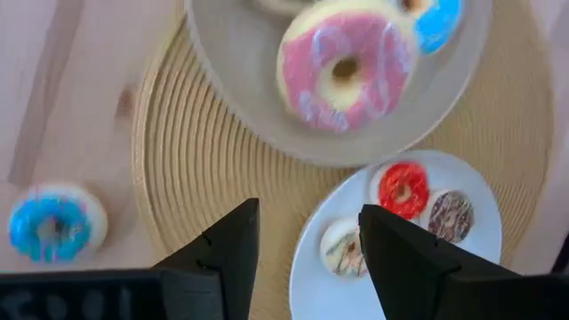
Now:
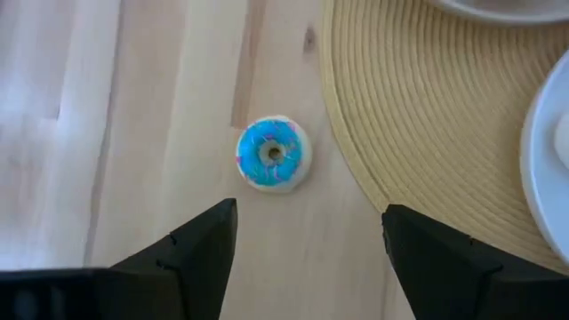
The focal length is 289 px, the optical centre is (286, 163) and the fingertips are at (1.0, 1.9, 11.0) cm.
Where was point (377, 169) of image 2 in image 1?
[173, 243]
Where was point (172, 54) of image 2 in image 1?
out of view
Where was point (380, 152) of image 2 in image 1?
[180, 230]
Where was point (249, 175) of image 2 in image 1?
[20, 253]
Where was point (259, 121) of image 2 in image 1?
[42, 192]
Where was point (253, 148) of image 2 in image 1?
[28, 227]
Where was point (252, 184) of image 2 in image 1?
[25, 256]
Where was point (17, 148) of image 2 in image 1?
out of view
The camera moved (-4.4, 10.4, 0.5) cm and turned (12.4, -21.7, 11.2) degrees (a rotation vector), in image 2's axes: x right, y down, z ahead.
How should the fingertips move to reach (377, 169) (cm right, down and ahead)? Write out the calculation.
In image 1: (173, 243)
Lens distortion: small
Corrected for the turn = (173, 243) rotated by (-12.4, 21.7, -11.2) degrees = (307, 319)
Shift in y = 319 - 169 = 150 px
Pixels from centre = 319 - 163 = 156 px
Depth = (focal length · move down - pixels from centre · move ahead) / shift = (289 · 10.4 - 156 · 0.5) / 150 = (3005.6 - 78) / 150 = 2927.6 / 150 = 19.5 cm
Right of the camera = (x - centre x) · depth / focal length = (377 - 286) · 19.5 / 289 = 6.1 cm
Down from the camera = (y - centre y) · depth / focal length = (169 - 163) · 19.5 / 289 = 0.4 cm
Offset = (right, down, depth) - fingertips = (6.1, 0.4, 19.5) - (1.0, 1.9, 11.0) = (5.1, -1.5, 8.5) cm
Would closing now pinch that exact spot? no
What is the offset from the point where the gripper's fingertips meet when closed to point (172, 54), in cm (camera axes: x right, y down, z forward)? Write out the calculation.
In image 1: out of view, so can't triangulate
Depth by eye ≈ 20.4 cm
Right of the camera = (x - centre x) · depth / focal length = (172 - 286) · 20.4 / 289 = -8.0 cm
Down from the camera = (y - centre y) · depth / focal length = (54 - 163) · 20.4 / 289 = -7.7 cm
Offset = (right, down, depth) - fingertips = (-8.0, -7.7, 20.4) - (1.0, 1.9, 11.0) = (-9.0, -9.6, 9.4) cm
Would closing now pinch that exact spot? no
